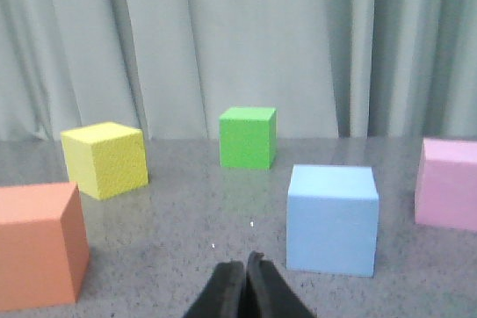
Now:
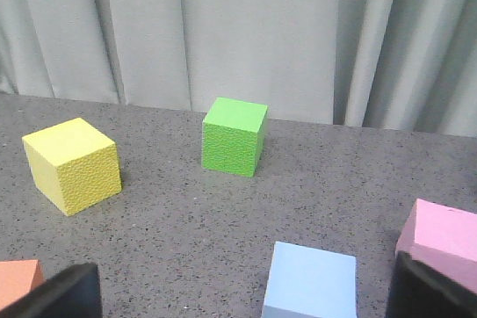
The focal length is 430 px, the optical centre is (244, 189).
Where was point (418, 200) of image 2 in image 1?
[425, 141]
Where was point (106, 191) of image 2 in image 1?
[135, 180]
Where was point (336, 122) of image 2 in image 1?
[342, 136]
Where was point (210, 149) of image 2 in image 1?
[227, 145]
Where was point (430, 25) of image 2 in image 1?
[411, 35]
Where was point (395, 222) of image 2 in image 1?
[410, 186]
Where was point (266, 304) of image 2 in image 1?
[291, 196]
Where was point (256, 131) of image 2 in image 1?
[267, 119]
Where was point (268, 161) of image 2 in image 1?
[282, 159]
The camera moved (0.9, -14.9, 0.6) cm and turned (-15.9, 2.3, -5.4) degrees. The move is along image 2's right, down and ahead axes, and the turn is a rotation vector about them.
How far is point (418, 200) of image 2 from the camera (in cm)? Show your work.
Same point in image 1: (425, 141)
Lens distortion: small
With the camera's turn undone = (425, 141) rotated by (15.9, -2.3, 5.4) degrees = (426, 33)
Shift in y = 33 - 200 = -167 px
Pixels from centre = 33 - 189 = -156 px
Depth = (focal length × move down - pixels from centre × move ahead) / shift = (430 × (-14.9) - (-156) × 0.6) / (-167) = (-6407 - (-93.6)) / (-167) = -6313.4 / (-167) = 37.8 cm
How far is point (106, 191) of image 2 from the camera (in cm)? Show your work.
Same point in image 1: (135, 180)
Lens distortion: small
With the camera's turn undone = (135, 180) rotated by (15.9, -2.3, 5.4) degrees = (118, 44)
Shift in y = 44 - 191 = -147 px
Pixels from centre = 44 - 189 = -145 px
Depth = (focal length × move down - pixels from centre × move ahead) / shift = (430 × (-14.9) - (-145) × 0.6) / (-147) = (-6407 - (-87)) / (-147) = -6320 / (-147) = 43.0 cm
